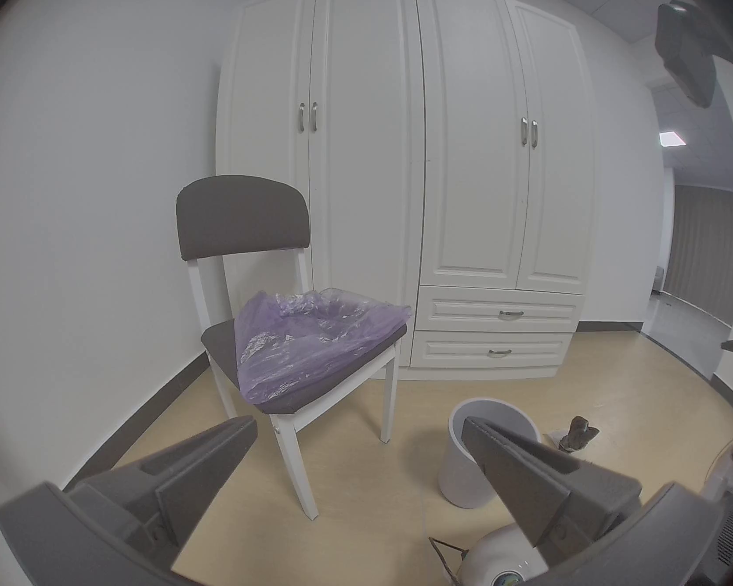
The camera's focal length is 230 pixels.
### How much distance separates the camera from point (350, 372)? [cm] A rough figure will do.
37

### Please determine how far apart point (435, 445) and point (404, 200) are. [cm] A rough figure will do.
83

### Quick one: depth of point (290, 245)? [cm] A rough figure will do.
67

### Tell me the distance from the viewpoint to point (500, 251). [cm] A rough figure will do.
78

